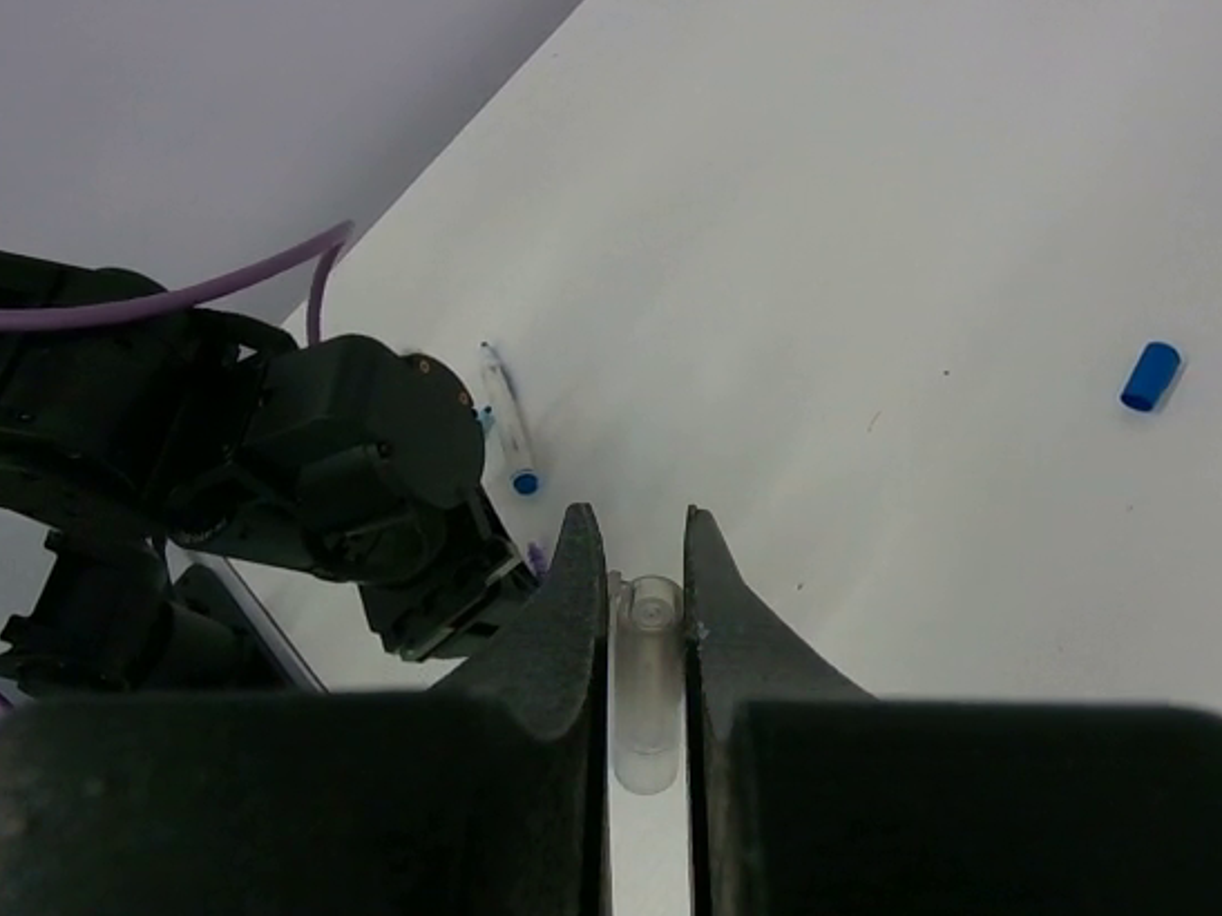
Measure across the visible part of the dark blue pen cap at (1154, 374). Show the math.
True size ≈ 3.6 cm
Endpoints: (1136, 412), (1170, 344)
Apparent size = √((1170 − 1136)² + (412 − 344)²) = 76 px
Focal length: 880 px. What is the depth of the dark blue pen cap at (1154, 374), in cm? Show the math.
Distance from the camera = focal length × true size ÷ apparent size = 880 × 3.6 ÷ 76 = 41.7 cm
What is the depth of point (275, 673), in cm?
53.3
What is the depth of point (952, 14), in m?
0.62
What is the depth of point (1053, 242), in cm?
47.6
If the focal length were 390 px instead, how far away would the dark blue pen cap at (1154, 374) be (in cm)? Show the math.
Distance from the camera = focal length × true size ÷ apparent size = 390 × 3.6 ÷ 76 = 18.5 cm
